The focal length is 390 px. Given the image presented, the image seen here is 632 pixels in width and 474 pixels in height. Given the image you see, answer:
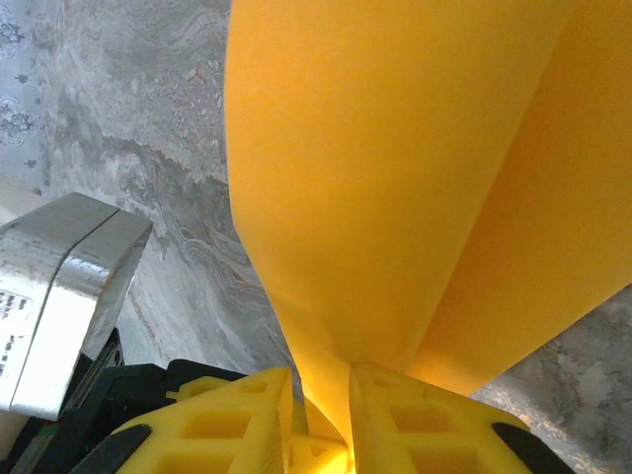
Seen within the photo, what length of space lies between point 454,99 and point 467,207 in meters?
0.02

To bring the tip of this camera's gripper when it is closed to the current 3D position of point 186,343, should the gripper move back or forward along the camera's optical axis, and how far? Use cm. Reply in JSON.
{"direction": "forward", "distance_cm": 14.5}

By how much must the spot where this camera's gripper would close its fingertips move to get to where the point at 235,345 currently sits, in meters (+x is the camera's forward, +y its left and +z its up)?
(0.100, 0.042, -0.019)

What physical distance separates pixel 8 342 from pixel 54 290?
0.02m

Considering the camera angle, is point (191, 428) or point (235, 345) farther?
point (235, 345)

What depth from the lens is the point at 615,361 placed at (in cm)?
7.8

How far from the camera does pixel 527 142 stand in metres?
0.07

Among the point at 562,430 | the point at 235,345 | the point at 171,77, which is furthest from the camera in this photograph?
the point at 171,77

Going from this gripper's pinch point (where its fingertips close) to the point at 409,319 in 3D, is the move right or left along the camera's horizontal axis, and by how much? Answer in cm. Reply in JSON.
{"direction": "right", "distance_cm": 1.9}

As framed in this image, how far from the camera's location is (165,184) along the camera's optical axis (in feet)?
0.77

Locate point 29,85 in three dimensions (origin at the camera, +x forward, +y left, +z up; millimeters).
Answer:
(531, 401, 212)

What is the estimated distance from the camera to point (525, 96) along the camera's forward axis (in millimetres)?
66

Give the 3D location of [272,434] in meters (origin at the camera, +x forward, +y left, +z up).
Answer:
(0.064, 0.008, -0.033)

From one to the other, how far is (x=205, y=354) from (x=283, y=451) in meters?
0.15

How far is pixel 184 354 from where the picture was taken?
0.24 meters

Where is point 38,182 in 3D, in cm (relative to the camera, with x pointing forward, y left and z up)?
(55.3, 40.4, 8.0)

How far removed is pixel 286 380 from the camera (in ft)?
0.28

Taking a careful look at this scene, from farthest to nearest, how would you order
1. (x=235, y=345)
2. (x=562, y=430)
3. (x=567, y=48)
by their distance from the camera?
1. (x=235, y=345)
2. (x=562, y=430)
3. (x=567, y=48)

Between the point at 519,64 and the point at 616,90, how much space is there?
1.7 cm

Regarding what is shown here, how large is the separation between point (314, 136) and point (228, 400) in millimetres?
54

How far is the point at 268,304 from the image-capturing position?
0.17 meters

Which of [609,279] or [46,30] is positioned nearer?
[609,279]

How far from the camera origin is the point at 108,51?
286 millimetres

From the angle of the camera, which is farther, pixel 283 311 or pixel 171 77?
pixel 171 77

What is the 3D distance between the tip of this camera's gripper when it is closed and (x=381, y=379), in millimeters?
18

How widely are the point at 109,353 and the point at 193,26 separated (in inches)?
6.18

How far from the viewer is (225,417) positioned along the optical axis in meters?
0.07
